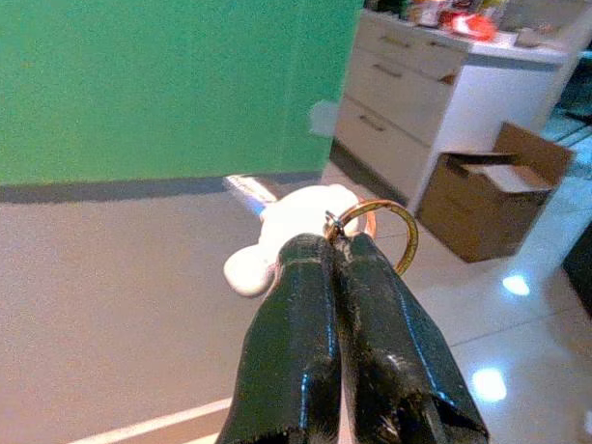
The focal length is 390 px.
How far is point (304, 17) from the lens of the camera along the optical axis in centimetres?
42.7

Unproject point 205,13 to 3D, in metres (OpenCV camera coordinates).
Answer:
(-0.090, -0.207, 0.388)

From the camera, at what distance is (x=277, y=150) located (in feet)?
1.688

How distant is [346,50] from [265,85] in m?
0.108

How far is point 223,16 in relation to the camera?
395mm

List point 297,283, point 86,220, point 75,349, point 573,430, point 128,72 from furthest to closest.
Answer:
point 573,430
point 75,349
point 86,220
point 128,72
point 297,283

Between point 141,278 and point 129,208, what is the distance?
0.394 ft

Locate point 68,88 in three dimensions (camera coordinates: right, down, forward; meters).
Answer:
(-0.222, -0.131, 0.382)

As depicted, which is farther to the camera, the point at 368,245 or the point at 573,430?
the point at 573,430

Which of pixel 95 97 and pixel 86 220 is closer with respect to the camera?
pixel 95 97

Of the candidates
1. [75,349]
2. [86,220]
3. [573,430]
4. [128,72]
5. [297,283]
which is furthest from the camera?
[573,430]

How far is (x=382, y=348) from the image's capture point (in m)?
0.060

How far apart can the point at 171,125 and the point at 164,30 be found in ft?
0.328

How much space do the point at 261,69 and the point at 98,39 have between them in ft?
0.538

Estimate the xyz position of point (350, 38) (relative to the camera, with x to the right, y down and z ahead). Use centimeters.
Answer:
(6.4, -21.8, 46.1)

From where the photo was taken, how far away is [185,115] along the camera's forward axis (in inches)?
17.36

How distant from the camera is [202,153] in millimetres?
480

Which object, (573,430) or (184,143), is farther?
(573,430)

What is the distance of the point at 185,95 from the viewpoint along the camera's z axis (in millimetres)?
427

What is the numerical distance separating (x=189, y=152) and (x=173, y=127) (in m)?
0.037

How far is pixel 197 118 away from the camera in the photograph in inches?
17.62

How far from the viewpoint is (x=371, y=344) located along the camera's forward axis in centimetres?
6.2

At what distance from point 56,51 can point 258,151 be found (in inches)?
9.21
